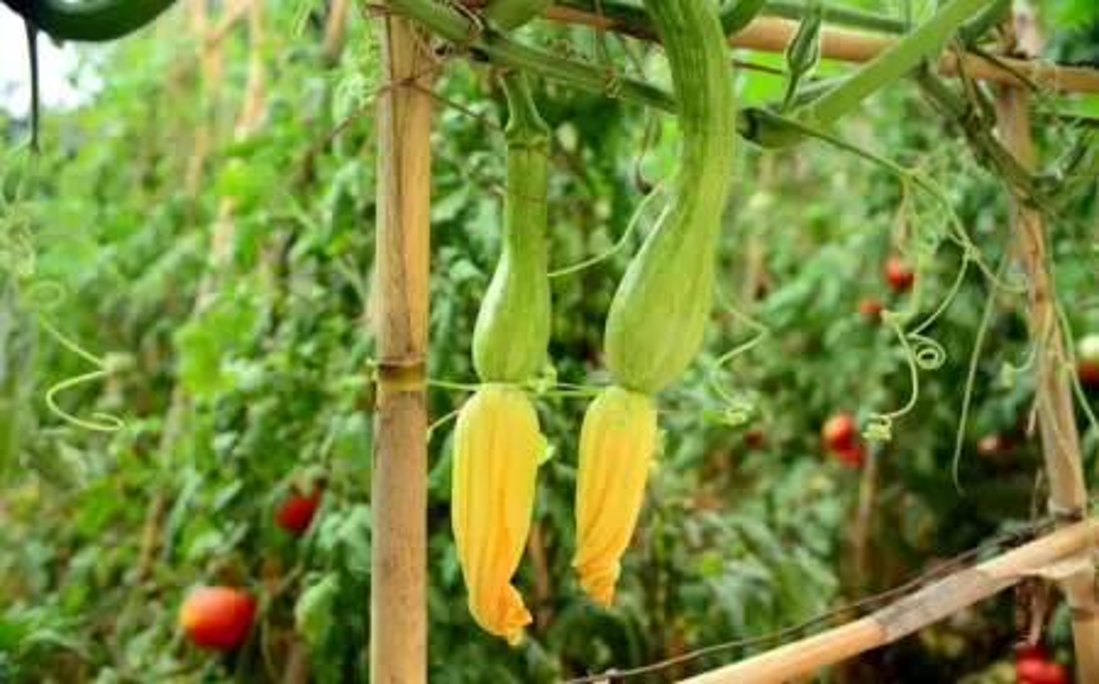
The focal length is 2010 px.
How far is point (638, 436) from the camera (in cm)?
82.0
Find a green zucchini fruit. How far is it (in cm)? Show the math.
Pixel: (521, 252)
Opposite edges: (509, 382), (523, 76)
Span in pixels = sqrt((523 - 509)^2 + (382 - 76)^2) = 306 px
Physical span: about 13.0 cm
Distance from the camera = focal length * physical span / span in pixels = 2010 * 13.0 / 306 = 85.4 cm
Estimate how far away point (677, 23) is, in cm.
83.6
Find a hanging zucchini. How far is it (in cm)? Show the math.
Pixel: (496, 401)
Opposite edges: (487, 626), (521, 74)
Span in pixels = sqrt((521 - 487)^2 + (626 - 74)^2) = 553 px
Physical span: about 22.9 cm
Distance from the camera = focal length * physical span / span in pixels = 2010 * 22.9 / 553 = 83.2 cm
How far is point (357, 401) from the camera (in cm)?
159.2
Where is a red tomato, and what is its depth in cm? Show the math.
Pixel: (216, 616)
Opposite edges: (179, 616), (250, 619)
Span in pixels = sqrt((250 - 179)^2 + (619 - 616)^2) = 71 px
Physical span: about 5.8 cm
Distance from the camera = focal length * physical span / span in pixels = 2010 * 5.8 / 71 = 164.2 cm
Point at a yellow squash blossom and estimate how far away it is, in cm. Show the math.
Pixel: (494, 502)
Opposite edges: (494, 633), (496, 387)
Span in pixels = sqrt((496 - 494)^2 + (633 - 387)^2) = 246 px
Physical span: about 10.2 cm
Distance from the camera = focal length * physical span / span in pixels = 2010 * 10.2 / 246 = 83.3 cm
